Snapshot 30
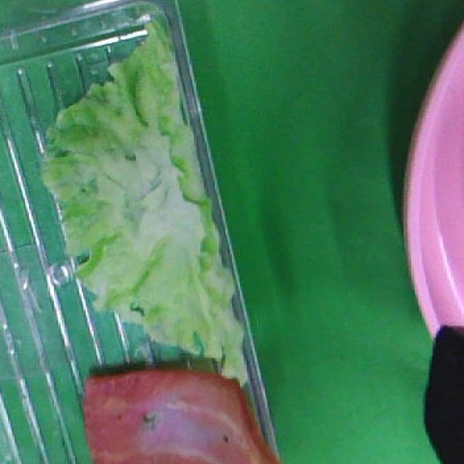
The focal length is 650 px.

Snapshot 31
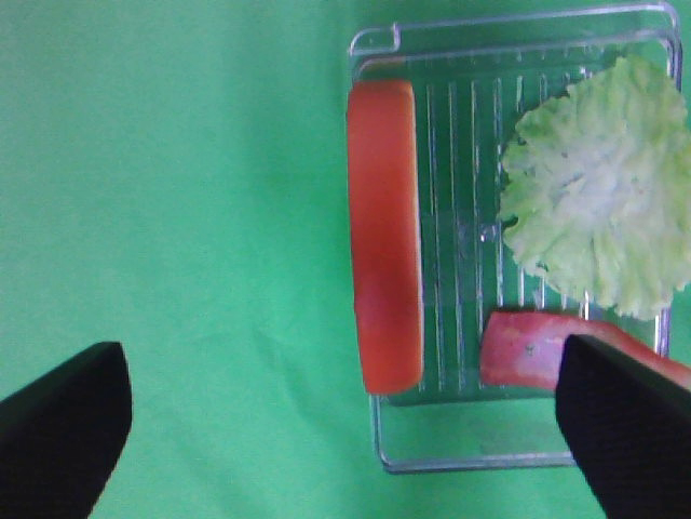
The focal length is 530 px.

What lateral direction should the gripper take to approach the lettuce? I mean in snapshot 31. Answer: right
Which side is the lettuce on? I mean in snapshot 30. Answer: left
